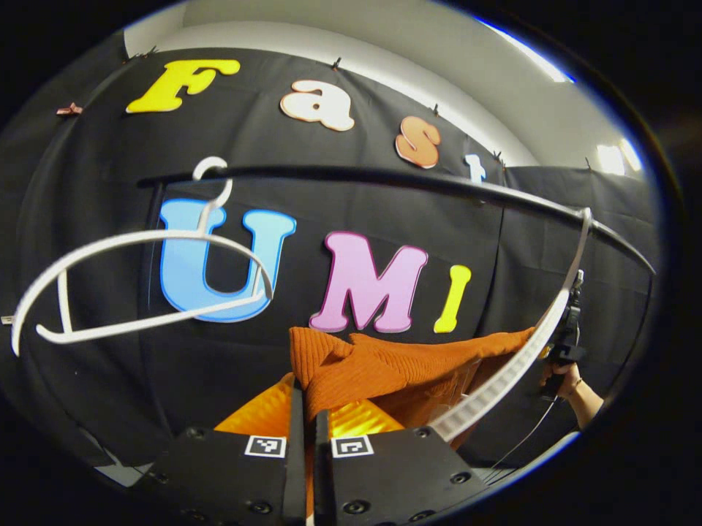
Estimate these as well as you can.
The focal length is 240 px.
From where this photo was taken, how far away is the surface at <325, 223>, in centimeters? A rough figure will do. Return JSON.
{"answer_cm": 58}
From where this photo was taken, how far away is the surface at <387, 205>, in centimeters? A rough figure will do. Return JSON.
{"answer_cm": 66}
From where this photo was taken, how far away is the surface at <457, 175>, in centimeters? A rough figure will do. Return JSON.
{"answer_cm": 81}
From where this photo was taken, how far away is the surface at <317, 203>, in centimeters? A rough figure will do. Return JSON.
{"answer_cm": 56}
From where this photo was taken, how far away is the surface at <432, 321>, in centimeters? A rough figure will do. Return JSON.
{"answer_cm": 76}
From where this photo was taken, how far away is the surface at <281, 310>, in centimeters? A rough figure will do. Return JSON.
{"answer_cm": 53}
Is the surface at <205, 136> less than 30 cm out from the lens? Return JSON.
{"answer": false}
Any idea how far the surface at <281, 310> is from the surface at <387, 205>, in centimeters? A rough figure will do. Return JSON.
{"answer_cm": 44}
